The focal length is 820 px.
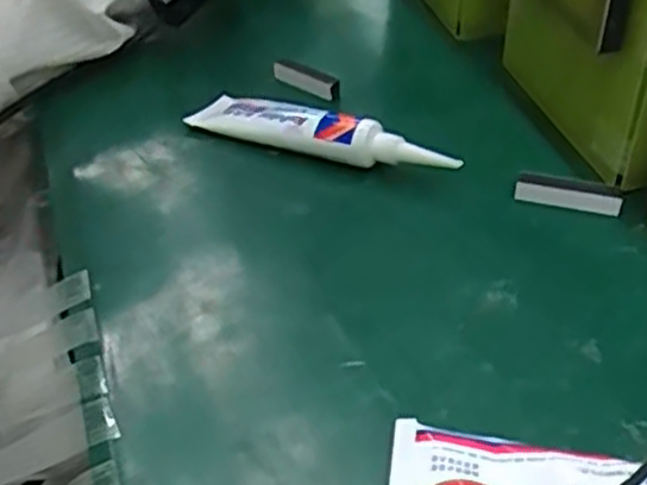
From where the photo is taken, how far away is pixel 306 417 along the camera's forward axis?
12.46 inches

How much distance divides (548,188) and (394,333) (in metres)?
0.122

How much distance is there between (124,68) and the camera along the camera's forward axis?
1.725 feet

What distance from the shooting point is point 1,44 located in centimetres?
47.3

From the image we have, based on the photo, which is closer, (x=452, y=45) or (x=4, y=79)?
(x=4, y=79)

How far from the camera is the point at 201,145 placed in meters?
0.462

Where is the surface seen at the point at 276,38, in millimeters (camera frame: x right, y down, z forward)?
(-35, -151, 605)

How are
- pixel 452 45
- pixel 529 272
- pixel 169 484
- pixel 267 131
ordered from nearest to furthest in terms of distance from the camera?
pixel 169 484
pixel 529 272
pixel 267 131
pixel 452 45

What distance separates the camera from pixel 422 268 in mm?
380

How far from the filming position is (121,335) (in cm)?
35.1

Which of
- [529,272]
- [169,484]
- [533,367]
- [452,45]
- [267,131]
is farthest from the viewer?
[452,45]

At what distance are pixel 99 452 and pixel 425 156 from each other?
214 millimetres

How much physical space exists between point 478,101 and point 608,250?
0.127 metres

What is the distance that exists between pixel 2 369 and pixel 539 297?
1.390 ft

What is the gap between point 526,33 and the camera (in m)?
0.480

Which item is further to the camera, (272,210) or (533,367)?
(272,210)

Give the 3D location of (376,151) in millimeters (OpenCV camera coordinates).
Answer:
(28, -48, 427)

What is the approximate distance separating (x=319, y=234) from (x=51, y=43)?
21.4 cm

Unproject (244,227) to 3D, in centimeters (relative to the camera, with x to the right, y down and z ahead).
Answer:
(-3.9, -0.7, 40.0)

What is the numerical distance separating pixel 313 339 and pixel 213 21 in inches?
12.05

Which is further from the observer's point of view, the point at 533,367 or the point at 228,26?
the point at 228,26

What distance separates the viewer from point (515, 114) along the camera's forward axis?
0.460 m

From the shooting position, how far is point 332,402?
323mm
